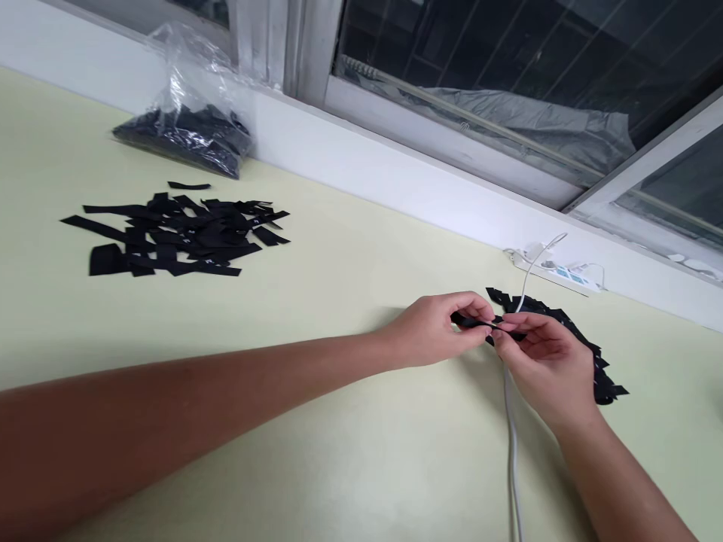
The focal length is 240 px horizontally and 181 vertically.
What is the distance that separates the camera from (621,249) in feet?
1.49

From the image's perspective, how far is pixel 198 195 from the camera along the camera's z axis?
401 mm

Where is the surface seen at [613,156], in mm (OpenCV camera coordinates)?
(657, -403, 503)

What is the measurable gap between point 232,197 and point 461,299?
0.40 meters

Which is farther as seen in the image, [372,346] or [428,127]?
[428,127]

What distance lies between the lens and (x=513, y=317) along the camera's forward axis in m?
0.23

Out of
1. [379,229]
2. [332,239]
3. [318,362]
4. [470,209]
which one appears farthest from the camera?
[470,209]

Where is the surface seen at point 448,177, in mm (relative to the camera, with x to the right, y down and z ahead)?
(178, -256, 464)

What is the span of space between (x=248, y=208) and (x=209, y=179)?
0.336ft

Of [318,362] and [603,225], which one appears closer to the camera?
[318,362]

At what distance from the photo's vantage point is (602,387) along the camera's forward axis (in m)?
0.29

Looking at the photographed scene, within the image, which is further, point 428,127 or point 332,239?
point 428,127

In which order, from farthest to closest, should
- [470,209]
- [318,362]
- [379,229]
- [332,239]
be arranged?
1. [470,209]
2. [379,229]
3. [332,239]
4. [318,362]

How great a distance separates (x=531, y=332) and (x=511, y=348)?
0.05 m

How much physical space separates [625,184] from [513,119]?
1.166 feet

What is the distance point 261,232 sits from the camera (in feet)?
1.20

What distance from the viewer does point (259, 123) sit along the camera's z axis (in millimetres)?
493

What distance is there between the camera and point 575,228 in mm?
445

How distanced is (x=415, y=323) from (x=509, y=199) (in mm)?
444

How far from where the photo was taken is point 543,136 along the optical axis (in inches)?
21.94

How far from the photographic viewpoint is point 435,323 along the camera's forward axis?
0.22m

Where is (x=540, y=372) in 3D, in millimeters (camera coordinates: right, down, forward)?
(157, 120, 186)

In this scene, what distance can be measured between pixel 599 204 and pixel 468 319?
21.02 inches
